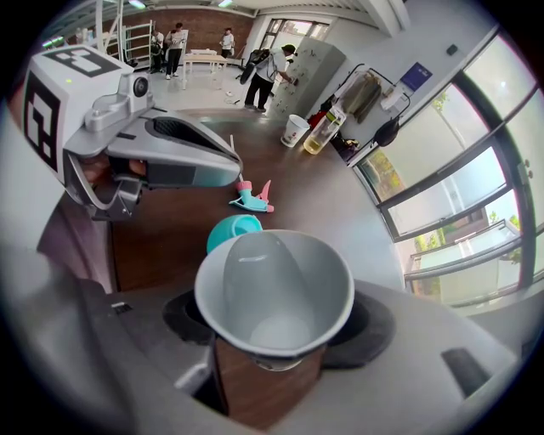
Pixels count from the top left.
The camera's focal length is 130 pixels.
> Can you measure pixel (x=384, y=183) to pixel (x=345, y=133) in meters? Digits only.
1.14
> Is pixel (x=308, y=189) set back farther from the camera than pixel (x=384, y=183)?
no
> Tell me the distance between the camera and pixel (x=345, y=133). Answer in meters. Digits only.
1.87
> Find the depth of pixel (x=372, y=131). Answer in meters. Digits only.
1.49
> distance camera pixel (x=161, y=217)
Answer in meters. Digits only.
0.19
> Could you tell me how far apart pixel (x=338, y=177) and pixel (x=161, y=217) really are in meters? Digits only.
0.54
> depth of pixel (x=338, y=177)
Answer in meters. Digits only.
0.45
